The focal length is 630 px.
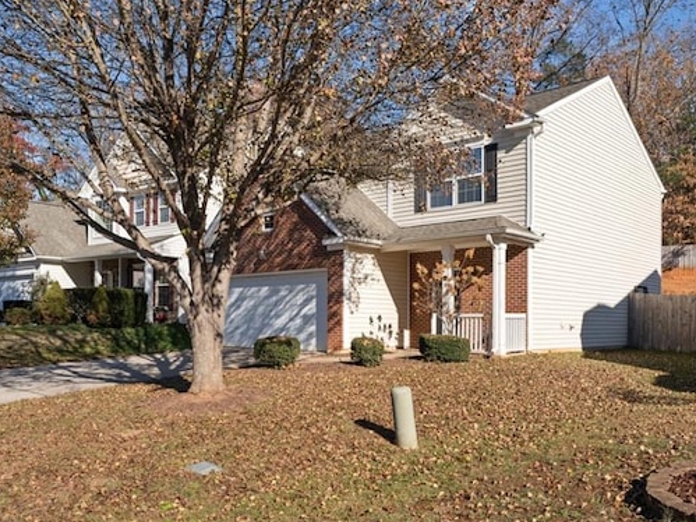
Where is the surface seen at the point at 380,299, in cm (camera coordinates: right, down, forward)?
(89, 106, 1722)

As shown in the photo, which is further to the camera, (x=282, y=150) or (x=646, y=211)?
(x=646, y=211)

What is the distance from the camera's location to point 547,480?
5836mm

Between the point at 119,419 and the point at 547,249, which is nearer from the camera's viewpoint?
the point at 119,419

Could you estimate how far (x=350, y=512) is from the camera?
18.1ft

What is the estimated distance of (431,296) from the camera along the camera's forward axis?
15.2 meters

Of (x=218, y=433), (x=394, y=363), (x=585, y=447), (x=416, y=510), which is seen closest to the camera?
(x=416, y=510)

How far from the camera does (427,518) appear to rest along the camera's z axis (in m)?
5.25

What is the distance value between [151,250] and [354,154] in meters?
3.61

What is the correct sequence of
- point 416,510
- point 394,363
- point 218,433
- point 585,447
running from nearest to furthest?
point 416,510 → point 585,447 → point 218,433 → point 394,363

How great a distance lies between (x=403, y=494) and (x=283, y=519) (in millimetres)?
1146

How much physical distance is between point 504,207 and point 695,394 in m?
7.22

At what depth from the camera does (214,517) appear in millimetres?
5691

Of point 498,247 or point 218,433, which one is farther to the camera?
point 498,247

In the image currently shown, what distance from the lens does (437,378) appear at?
37.1 feet

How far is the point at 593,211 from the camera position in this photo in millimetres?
17592

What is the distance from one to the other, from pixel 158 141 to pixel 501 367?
7923mm

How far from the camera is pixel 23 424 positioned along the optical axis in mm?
9145

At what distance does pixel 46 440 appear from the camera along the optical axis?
828 centimetres

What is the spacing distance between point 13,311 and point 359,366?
17.8 meters

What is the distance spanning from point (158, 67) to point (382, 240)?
28.5 ft

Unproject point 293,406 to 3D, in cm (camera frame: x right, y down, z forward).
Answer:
(-80, 216, 933)

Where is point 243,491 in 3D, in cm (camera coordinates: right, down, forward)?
(-103, 229, 626)
